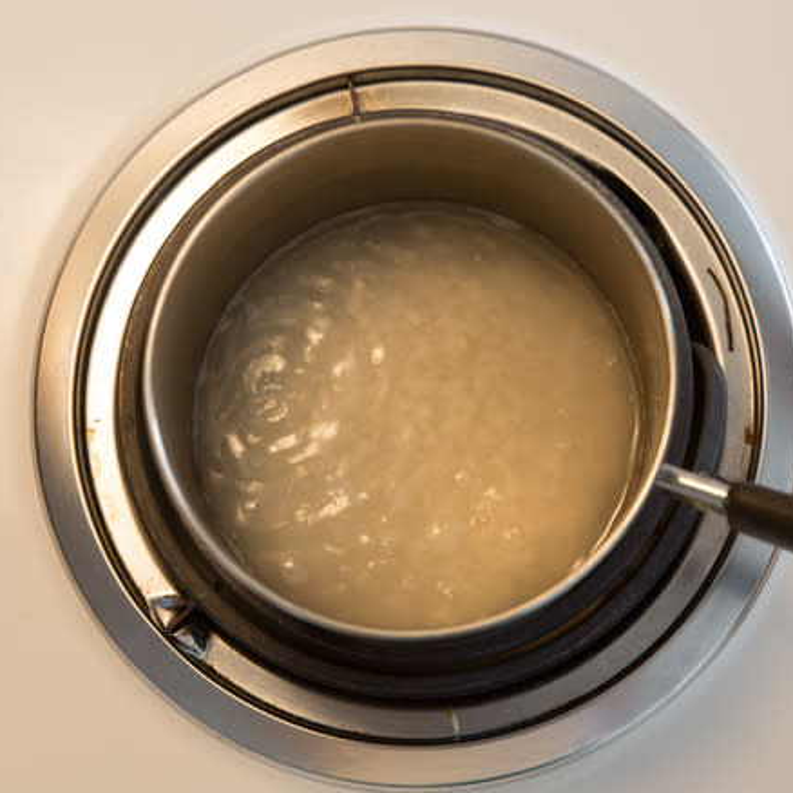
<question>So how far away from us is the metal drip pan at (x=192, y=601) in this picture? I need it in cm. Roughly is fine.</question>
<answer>The camera is separated from the metal drip pan at (x=192, y=601) by 40 cm.</answer>
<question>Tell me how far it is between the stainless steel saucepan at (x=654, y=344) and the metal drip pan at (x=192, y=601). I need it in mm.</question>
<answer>Measured point to point, the stainless steel saucepan at (x=654, y=344) and the metal drip pan at (x=192, y=601) are 171 mm apart.</answer>
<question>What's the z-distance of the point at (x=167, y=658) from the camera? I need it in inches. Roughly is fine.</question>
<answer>The point at (x=167, y=658) appears at a camera distance of 16 in.</answer>
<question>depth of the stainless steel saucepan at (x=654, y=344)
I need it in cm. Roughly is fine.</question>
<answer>Looking through the camera, the stainless steel saucepan at (x=654, y=344) is about 40 cm away.</answer>
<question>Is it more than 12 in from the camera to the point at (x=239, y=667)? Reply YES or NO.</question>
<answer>YES</answer>
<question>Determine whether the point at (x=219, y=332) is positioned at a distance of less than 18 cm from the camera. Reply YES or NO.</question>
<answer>NO</answer>
